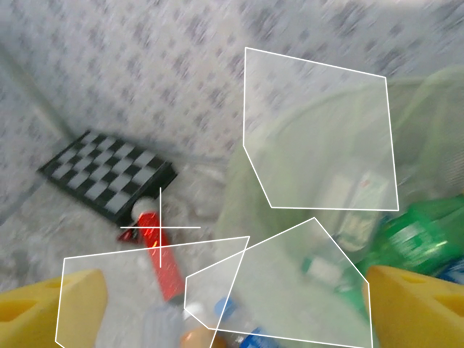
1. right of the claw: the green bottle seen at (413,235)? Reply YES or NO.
YES
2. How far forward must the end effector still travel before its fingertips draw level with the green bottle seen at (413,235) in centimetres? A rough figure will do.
14 centimeters
